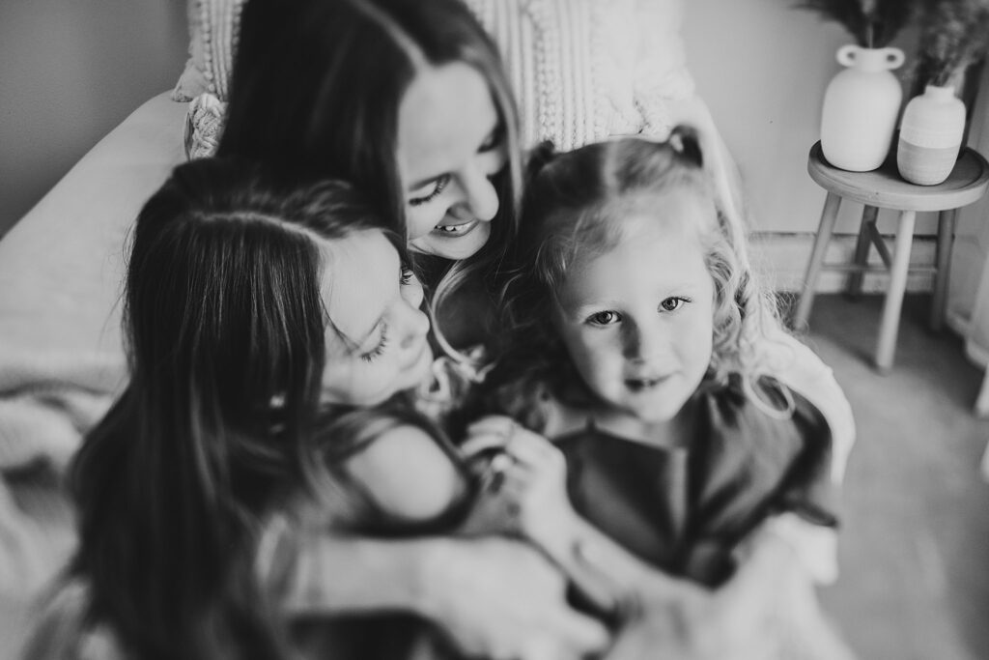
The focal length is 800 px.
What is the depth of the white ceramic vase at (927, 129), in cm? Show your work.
Edge pixels: (938, 86), (923, 186)
True size ≈ 11.0 cm
Size in the image = √((938 - 923)² + (186 - 86)²) = 101 px
Depth = focal length × true size / size in the image = 800 × 11.0 / 101 = 87.1 cm
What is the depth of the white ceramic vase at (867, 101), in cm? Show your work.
Edge pixels: (875, 48), (845, 171)
True size ≈ 13.3 cm
Size in the image = √((875 - 845)² + (171 - 48)²) = 127 px
Depth = focal length × true size / size in the image = 800 × 13.3 / 127 = 83.8 cm
